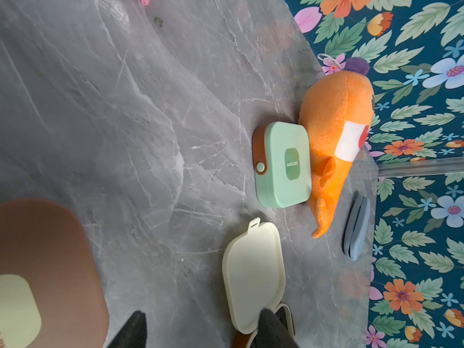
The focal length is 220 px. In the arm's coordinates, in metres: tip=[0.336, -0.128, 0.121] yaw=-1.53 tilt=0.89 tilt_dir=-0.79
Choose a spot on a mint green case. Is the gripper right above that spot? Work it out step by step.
Mint green case: pixel (284, 185)
Spot straight below the gripper: (116, 272)
Gap right in the image ≈ 0.201 m
Gap up in the image ≈ 0.079 m
Image right, in the arm's axes = (cos(yaw), sin(yaw)) = (cos(-1.53), sin(-1.53)) = (0.041, -0.999)
Image up, in the arm's axes = (-sin(yaw), cos(yaw)) = (0.999, 0.041)
Move = gap right · image right + gap up · image up = 0.201 · (0.041, -0.999) + 0.079 · (0.999, 0.041) = (0.087, -0.198) m
New position = tip + move = (0.336, -0.128) + (0.087, -0.198) = (0.423, -0.326) m
Distance to move = √(0.087² + (-0.198)²) = 0.216 m
Lined up (within 0.02 m)? 0.216 ≥ 0.02, so no
